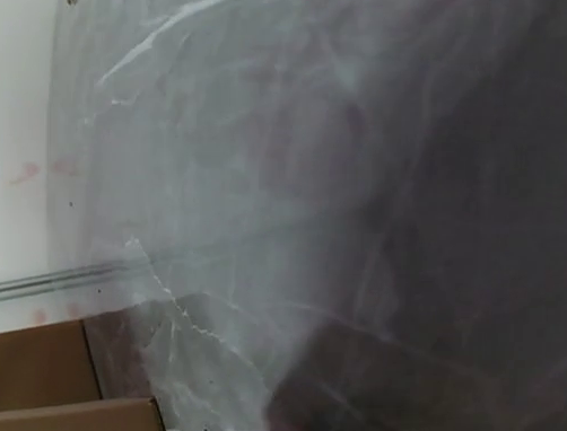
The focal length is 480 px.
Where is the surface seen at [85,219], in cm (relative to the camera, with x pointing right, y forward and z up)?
(-16.1, 36.7, -0.3)

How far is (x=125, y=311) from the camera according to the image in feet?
0.932

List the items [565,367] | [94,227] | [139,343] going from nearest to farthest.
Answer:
[565,367] → [139,343] → [94,227]

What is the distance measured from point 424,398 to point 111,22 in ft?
0.746

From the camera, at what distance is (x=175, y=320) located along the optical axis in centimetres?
19.8

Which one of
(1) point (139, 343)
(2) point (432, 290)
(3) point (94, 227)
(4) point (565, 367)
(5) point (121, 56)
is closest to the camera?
(4) point (565, 367)

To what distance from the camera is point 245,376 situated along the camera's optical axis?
0.146 m

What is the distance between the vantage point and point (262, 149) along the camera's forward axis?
11.7cm

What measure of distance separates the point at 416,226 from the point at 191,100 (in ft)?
0.314

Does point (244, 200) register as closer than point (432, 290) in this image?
No

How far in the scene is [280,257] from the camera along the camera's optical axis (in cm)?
11.7

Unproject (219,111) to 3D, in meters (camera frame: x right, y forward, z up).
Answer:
(-0.018, 0.134, 0.030)

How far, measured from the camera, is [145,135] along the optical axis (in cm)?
19.5

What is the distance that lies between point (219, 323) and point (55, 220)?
0.527m

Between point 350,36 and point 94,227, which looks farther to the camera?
point 94,227

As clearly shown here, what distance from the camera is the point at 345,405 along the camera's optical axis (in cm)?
10.3

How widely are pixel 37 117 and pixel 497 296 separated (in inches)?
23.60

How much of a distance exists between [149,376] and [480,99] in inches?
9.87

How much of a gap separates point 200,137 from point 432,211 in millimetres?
91

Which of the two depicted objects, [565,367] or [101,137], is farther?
[101,137]

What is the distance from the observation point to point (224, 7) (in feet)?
0.401

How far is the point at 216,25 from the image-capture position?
0.128m

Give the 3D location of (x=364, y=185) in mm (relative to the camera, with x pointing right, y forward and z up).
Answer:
(15, 88, 6)
